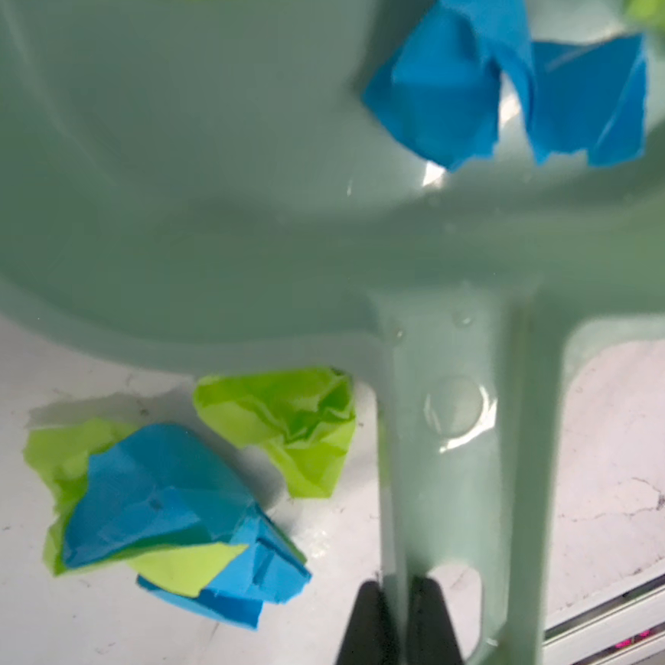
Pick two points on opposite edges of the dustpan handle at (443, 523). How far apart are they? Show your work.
Physical size ≈ 2.7 cm
Opposite edges: (382, 525), (549, 522)
Apparent size = √((549 − 382)² + (525 − 522)²) = 167 px
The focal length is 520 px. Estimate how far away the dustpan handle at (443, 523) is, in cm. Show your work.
Distance = focal length × physical size / apparent size = 520 × 2.7 / 167 = 8.4 cm
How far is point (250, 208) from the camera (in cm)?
9.1
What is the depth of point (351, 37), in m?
0.080
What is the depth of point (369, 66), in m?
0.083
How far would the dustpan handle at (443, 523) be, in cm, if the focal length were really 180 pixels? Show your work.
Distance = focal length × physical size / apparent size = 180 × 2.7 / 167 = 2.9 cm
